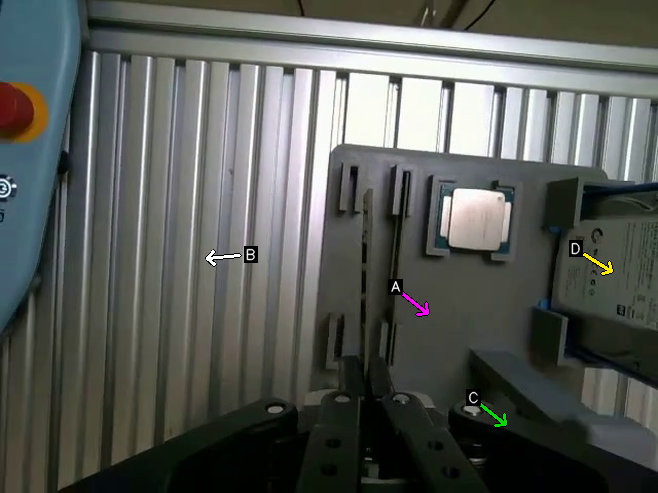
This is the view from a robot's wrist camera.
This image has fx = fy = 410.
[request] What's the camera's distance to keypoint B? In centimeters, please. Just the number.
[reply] 30.3
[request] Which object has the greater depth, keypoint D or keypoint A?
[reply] keypoint A
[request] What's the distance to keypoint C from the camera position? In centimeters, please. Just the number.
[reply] 9.3
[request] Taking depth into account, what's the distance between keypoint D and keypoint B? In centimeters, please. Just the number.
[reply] 26.8
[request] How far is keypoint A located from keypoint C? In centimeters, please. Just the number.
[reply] 21.2
